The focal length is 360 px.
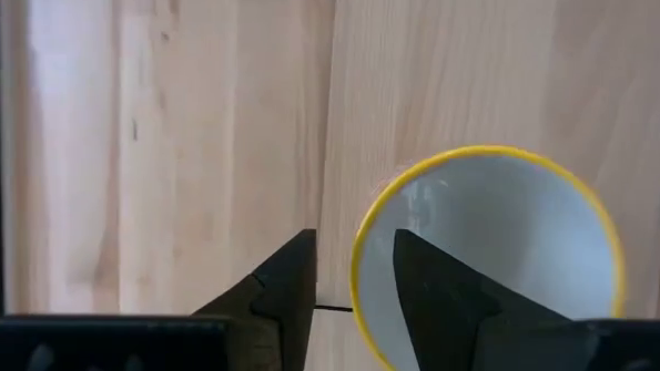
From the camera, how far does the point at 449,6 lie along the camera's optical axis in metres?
0.204

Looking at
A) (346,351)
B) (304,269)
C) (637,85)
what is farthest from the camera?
(346,351)

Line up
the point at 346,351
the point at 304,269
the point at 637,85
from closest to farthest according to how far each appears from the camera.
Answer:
the point at 304,269 → the point at 637,85 → the point at 346,351

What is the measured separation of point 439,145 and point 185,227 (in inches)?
7.37

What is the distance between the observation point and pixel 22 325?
35mm

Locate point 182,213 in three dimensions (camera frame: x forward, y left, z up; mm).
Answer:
(264, 109, -20)

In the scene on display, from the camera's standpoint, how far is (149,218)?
10.46 inches

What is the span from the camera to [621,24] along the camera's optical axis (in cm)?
19.9

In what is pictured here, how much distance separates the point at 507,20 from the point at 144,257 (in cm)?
28.9

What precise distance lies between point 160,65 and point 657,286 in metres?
0.347

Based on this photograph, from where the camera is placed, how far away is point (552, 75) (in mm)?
202

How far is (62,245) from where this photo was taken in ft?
0.891

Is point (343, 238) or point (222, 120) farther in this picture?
point (222, 120)

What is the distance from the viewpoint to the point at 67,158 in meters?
0.267

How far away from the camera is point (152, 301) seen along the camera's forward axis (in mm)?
271

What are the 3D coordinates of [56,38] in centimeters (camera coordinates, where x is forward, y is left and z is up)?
(26.1, 20.3, 10.9)

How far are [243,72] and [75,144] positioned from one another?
139 millimetres

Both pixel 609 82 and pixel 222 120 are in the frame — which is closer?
pixel 609 82

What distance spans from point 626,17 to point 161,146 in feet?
0.991

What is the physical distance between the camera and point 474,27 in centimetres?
20.3

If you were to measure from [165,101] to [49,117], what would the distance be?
9.2cm

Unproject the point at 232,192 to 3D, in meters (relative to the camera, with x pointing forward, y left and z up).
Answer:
(0.260, 0.071, -0.005)
